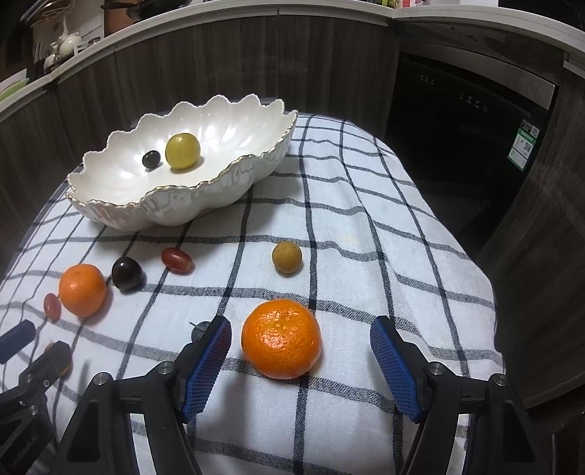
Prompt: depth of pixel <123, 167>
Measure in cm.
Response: 27.8 cm

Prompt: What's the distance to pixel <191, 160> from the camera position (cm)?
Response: 27.6 cm

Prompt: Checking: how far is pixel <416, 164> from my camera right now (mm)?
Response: 638 mm

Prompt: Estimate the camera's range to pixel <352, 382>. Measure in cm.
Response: 11.8 cm

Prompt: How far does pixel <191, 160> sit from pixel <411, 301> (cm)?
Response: 28.0 cm

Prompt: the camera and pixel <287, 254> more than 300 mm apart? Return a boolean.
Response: False

